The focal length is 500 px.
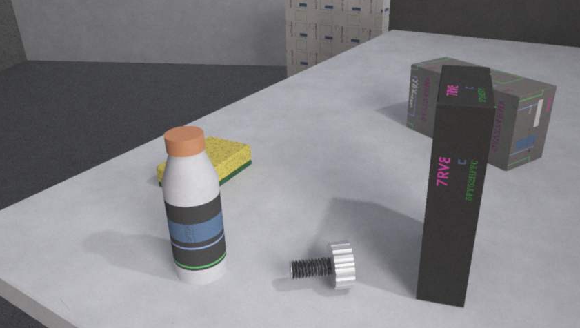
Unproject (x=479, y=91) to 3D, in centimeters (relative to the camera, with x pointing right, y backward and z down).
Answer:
(12.9, -34.0, -4.9)

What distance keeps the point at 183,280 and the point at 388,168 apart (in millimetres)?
288

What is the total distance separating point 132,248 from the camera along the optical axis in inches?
18.46

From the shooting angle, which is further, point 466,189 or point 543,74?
point 543,74

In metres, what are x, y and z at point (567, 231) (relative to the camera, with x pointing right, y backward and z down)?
(0.261, -0.471, 0.064)

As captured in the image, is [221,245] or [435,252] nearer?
[435,252]

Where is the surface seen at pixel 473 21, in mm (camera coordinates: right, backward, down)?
(432, -1181, -337)

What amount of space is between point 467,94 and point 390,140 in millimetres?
335

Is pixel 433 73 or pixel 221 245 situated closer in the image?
pixel 221 245

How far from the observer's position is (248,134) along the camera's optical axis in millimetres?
704

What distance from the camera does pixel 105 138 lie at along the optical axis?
2.746m

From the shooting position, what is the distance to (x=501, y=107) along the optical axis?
56.5 cm

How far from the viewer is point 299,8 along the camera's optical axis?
7.692 ft

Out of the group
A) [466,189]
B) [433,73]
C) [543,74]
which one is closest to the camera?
[466,189]

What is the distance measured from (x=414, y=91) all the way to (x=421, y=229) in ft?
0.844

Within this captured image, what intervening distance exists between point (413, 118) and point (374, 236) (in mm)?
272

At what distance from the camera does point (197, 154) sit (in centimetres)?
37.8

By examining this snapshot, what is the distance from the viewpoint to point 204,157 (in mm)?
387

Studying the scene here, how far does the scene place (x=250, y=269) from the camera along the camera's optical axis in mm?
435

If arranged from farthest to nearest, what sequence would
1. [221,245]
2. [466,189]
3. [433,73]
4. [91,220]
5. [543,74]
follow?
1. [543,74]
2. [433,73]
3. [91,220]
4. [221,245]
5. [466,189]

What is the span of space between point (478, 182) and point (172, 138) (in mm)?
220

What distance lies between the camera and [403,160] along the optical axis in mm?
616

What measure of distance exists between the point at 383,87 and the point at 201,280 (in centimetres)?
56.3
